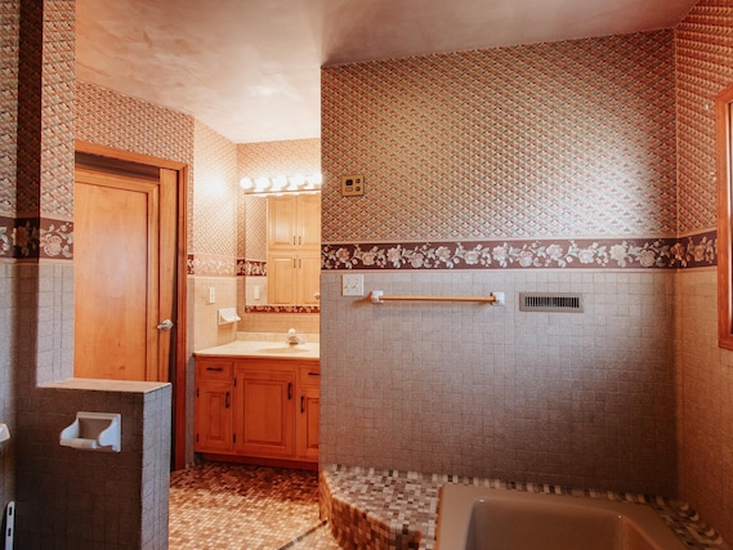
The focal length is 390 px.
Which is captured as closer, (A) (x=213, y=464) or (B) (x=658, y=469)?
(B) (x=658, y=469)

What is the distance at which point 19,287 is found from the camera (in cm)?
146

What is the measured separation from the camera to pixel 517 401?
188 centimetres

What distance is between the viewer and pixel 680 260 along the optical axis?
173 centimetres

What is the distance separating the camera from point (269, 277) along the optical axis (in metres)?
3.16

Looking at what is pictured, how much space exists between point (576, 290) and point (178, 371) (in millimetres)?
2488

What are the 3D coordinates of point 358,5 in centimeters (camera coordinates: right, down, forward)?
(-3, -114, 166)

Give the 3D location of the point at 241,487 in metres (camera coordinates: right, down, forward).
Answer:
(-0.77, 1.31, 2.45)

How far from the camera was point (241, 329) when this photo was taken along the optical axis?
3.19 metres

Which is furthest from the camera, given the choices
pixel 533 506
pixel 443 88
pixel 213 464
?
pixel 213 464

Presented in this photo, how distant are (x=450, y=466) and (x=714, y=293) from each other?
1.38m

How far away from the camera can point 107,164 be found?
242 centimetres

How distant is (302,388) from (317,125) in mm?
1880

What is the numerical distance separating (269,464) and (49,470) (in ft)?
4.77

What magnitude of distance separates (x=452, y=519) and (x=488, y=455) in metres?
0.43

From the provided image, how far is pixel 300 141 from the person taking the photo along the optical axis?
3.17 metres

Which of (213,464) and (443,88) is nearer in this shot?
(443,88)

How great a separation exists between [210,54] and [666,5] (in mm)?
2106

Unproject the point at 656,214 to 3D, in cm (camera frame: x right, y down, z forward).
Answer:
(135, -28, 177)

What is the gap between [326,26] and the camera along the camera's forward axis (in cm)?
180

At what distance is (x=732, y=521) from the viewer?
54.1 inches

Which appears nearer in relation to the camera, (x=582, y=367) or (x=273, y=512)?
(x=582, y=367)

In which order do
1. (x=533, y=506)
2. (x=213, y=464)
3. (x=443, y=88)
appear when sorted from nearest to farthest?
1. (x=533, y=506)
2. (x=443, y=88)
3. (x=213, y=464)
